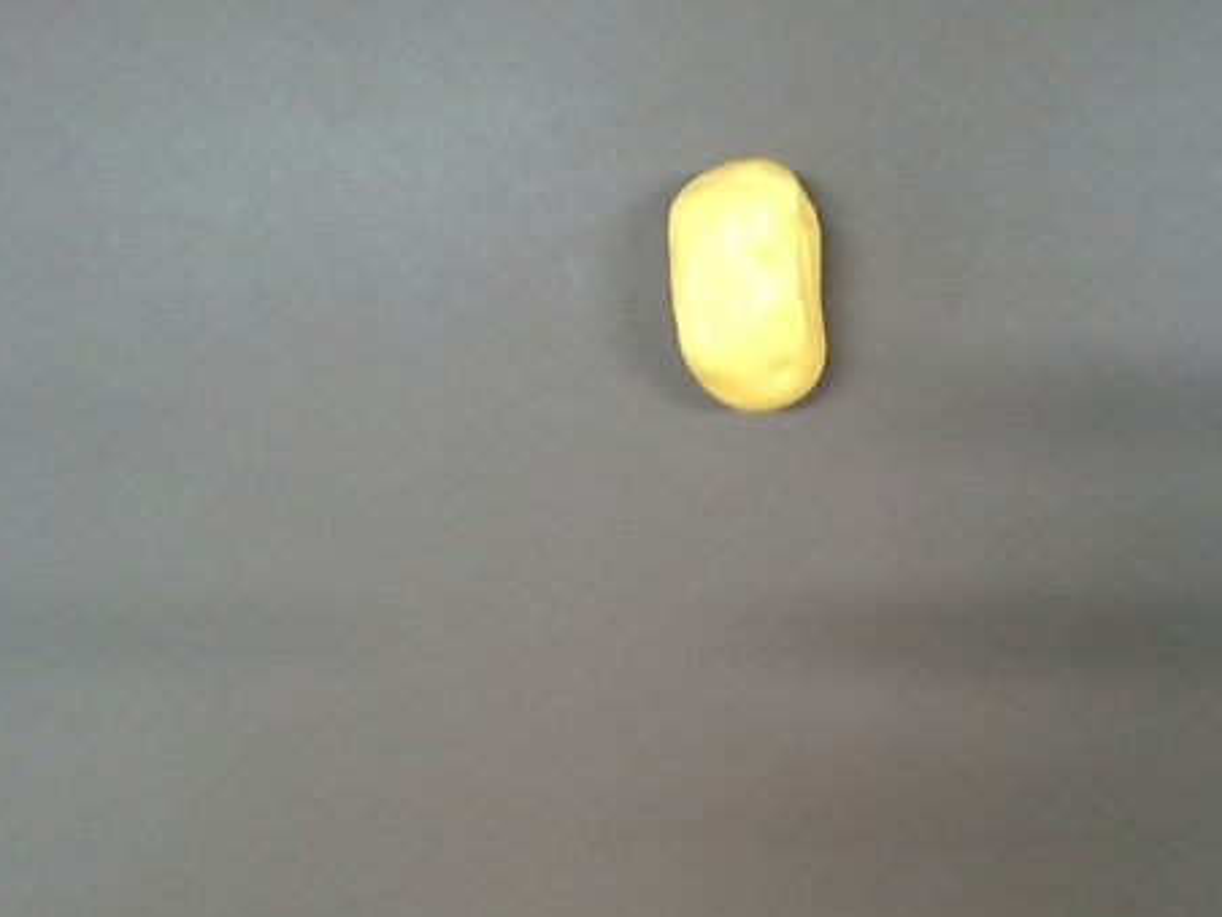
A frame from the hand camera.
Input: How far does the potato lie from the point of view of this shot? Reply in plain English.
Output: Maybe 37.0 cm.
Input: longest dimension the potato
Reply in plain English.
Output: 8.9 cm end to end.
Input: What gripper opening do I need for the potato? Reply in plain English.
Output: It measures about 5.3 cm.
